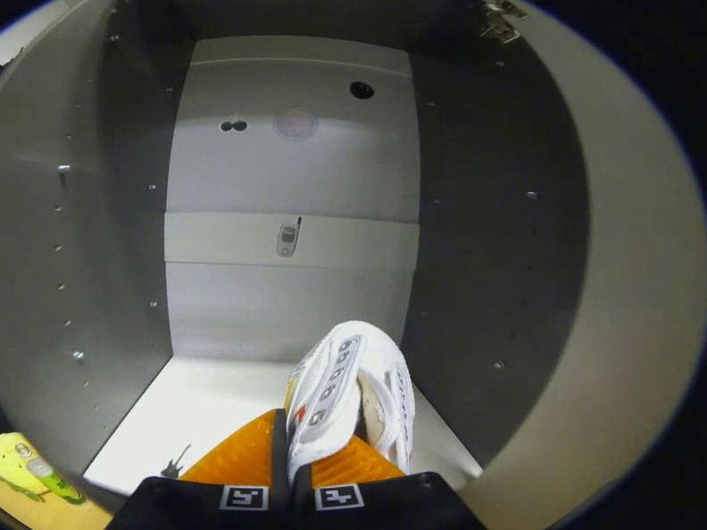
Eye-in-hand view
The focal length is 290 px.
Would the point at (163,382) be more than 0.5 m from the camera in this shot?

Nope.

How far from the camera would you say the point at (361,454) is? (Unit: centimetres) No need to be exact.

Depth: 9 cm.

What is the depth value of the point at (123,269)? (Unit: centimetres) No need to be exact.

About 22 cm.

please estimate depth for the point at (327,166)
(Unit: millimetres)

Somewhere near 366 mm.

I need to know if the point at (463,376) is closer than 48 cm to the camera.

Yep.

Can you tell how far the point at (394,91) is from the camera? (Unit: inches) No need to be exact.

Approximately 14 in.

